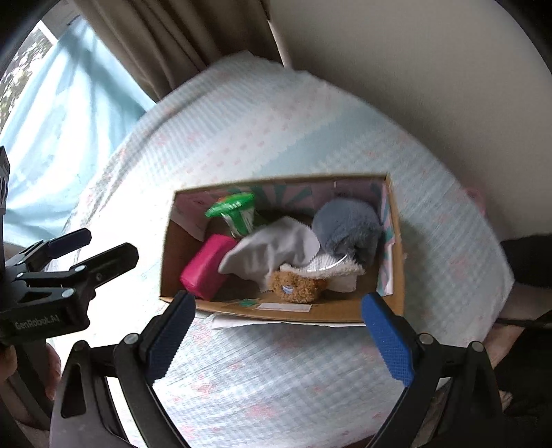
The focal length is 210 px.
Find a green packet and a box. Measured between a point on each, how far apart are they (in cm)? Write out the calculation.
Green packet: at (236, 209), depth: about 27.5 cm
Box: at (286, 195), depth: about 29.1 cm
Offset across the image: about 6.9 cm
Depth offset = 29.1 - 27.5 = 1.6 cm
Straight-line distance = sqrt(offset across the image^2 + depth offset^2) = sqrt(6.9^2 + 1.6^2) = 7.1 cm
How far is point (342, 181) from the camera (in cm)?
24.7
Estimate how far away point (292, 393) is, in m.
0.269
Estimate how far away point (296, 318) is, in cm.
21.1
